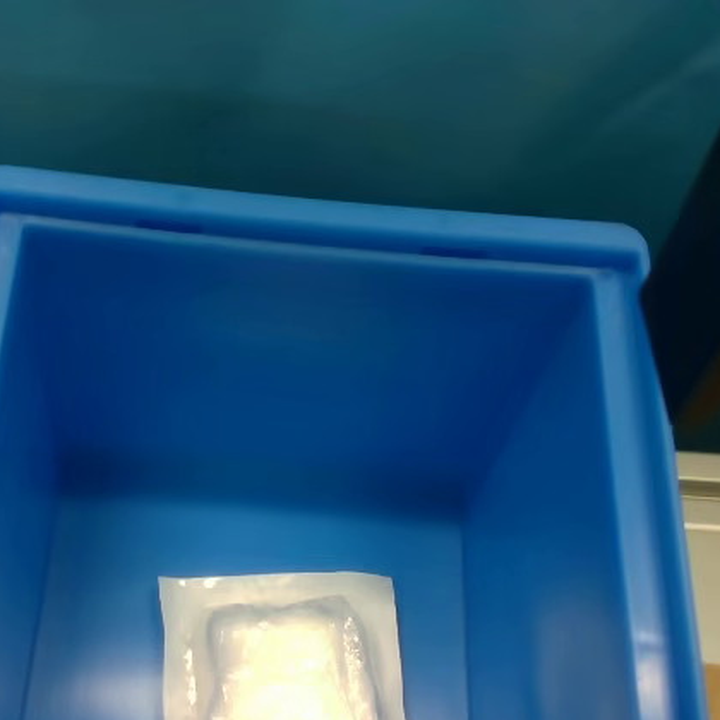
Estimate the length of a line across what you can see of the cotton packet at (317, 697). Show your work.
Real size ~ 6.7 cm
Endpoints: (163, 697), (402, 697)
Size in pixels = 402 - 163 = 239 px
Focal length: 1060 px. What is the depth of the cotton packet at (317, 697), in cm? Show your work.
Distance = focal length * real size / size in pixels = 1060 * 6.7 / 239 = 29.7 cm
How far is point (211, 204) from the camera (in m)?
0.235
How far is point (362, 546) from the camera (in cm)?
33.2
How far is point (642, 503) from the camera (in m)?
0.218
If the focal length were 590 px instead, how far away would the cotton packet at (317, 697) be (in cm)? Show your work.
Distance = focal length * real size / size in pixels = 590 * 6.7 / 239 = 16.5 cm
